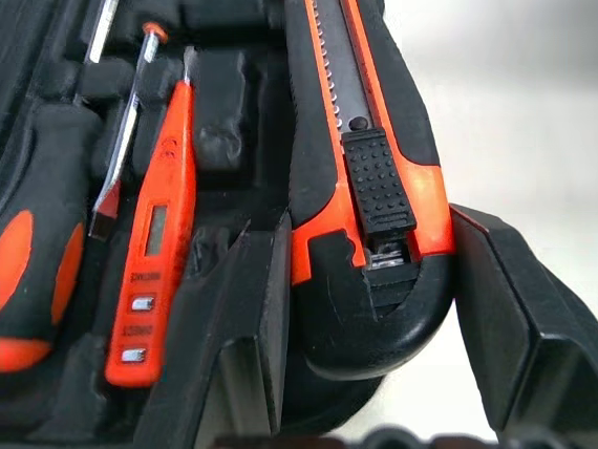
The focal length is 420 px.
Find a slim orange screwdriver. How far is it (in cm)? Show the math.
Position in the image: (165, 207)
Opposite edges: (135, 212), (192, 223)
Apparent size = √((192 − 135)² + (223 − 212)²) = 58 px
True size ≈ 1.8 cm
Distance from the camera = focal length × true size / apparent size = 420 × 1.8 / 58 = 13.0 cm
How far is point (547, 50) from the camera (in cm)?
18.3
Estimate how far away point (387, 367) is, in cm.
8.3
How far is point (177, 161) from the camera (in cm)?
13.9
